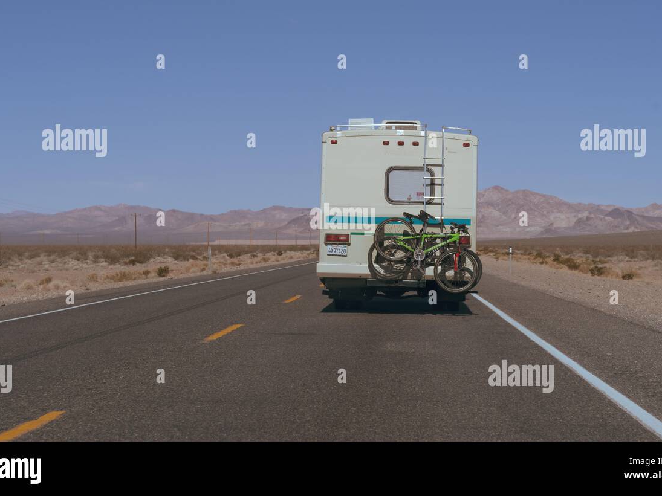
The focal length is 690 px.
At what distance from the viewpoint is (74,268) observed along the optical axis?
50954mm

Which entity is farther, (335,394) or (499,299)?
(499,299)

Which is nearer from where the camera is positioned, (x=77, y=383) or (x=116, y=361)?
(x=77, y=383)

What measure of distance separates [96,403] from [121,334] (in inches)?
188

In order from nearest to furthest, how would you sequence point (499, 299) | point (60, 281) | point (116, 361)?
point (116, 361) → point (499, 299) → point (60, 281)

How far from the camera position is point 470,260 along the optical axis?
1270 cm

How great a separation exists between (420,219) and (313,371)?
563 centimetres

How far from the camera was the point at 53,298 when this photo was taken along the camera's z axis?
61.5ft

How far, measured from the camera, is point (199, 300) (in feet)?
55.2

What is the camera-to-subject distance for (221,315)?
13398mm

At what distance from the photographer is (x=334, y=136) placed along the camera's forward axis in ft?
42.8

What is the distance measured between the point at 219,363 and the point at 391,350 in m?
2.34

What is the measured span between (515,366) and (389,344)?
218cm

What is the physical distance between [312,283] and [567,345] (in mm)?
14919

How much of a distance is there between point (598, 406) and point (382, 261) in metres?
6.79

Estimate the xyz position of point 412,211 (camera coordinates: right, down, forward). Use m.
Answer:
(1.51, -0.67, 12.83)

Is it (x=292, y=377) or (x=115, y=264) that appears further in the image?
(x=115, y=264)

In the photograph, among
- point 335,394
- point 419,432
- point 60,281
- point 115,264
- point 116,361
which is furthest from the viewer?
point 115,264

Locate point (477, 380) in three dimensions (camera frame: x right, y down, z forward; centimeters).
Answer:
(154, 139, 721)

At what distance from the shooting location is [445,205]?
12.8 meters

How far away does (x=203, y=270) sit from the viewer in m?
39.1

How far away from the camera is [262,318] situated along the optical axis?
13.0 metres

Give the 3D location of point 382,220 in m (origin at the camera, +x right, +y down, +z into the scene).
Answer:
(0.96, -0.51, 12.83)
